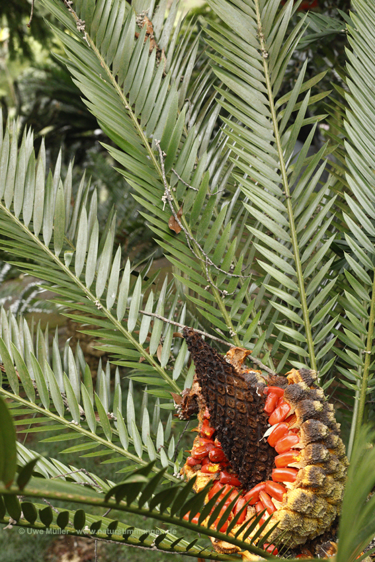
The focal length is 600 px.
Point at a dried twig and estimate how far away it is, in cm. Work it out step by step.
Pixel: (186, 233)
Opposite edges: (155, 141), (221, 291)
Size in pixels = sqrt((221 - 155)**2 + (291 - 141)**2) = 164 px
Real size ~ 28.0 cm
Depth = focal length * real size / size in pixels = 600 * 28.0 / 164 = 102.4 cm
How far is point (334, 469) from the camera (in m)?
0.844
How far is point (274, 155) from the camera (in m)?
1.105
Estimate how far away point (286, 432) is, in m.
0.875
